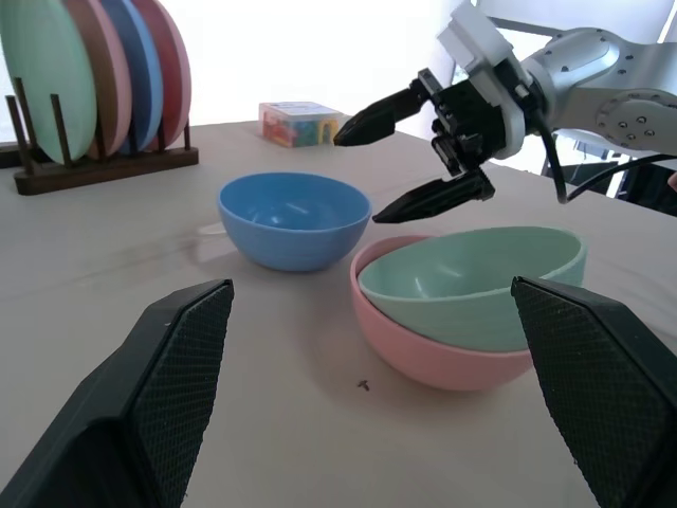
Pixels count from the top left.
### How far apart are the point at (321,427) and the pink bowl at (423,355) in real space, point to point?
68 millimetres

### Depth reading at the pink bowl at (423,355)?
224 millimetres

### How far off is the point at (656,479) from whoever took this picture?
62 millimetres

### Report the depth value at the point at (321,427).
227 millimetres

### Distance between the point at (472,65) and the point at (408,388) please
210 millimetres

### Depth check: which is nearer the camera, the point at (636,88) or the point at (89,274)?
the point at (636,88)

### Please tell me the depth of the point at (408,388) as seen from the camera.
255 millimetres

